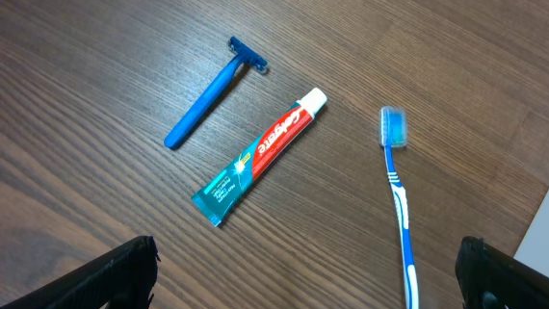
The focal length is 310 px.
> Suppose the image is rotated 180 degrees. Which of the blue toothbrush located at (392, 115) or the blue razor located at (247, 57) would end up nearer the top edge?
the blue toothbrush
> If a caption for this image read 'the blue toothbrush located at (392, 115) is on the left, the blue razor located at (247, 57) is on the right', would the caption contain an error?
yes
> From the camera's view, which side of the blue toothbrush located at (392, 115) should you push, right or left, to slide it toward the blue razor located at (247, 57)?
right
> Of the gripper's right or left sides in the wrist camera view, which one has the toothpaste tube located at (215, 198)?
left
